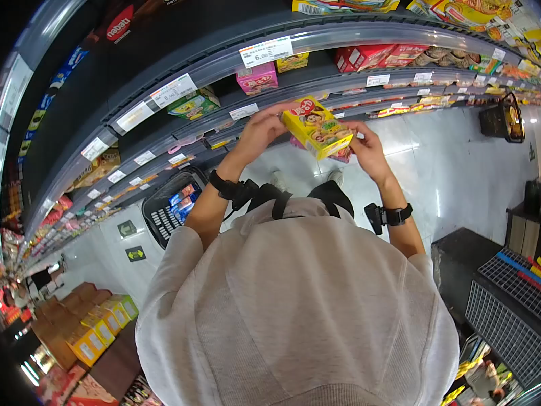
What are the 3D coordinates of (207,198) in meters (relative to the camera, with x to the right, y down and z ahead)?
(-0.120, -0.008, 0.386)

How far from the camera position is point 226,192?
0.394m

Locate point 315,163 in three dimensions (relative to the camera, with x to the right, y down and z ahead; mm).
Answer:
(327, -285, 1468)

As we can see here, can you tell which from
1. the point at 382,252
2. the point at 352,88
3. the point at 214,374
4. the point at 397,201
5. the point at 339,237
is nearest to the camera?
the point at 214,374

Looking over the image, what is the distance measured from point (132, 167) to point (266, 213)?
0.544m

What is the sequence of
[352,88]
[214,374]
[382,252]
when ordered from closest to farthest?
[214,374], [382,252], [352,88]

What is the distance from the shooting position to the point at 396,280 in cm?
21.8

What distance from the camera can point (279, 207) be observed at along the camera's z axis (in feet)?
1.718

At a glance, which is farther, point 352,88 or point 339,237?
point 352,88

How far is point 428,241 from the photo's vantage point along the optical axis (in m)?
1.591

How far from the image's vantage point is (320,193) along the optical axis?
804 millimetres

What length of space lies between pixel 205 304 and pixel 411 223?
40.8 cm

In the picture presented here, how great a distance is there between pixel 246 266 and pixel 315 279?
7.8cm

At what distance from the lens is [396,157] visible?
1.481m

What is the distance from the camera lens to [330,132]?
36.2cm

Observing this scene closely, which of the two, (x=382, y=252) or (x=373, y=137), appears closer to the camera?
(x=382, y=252)

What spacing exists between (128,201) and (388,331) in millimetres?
2003

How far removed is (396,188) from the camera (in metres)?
0.362

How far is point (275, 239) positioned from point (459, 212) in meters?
2.335

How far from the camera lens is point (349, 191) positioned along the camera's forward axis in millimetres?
1587

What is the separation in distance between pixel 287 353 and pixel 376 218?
0.355m

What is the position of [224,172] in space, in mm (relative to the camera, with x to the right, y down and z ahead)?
(-86, -56, 378)

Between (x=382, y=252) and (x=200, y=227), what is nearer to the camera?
(x=382, y=252)
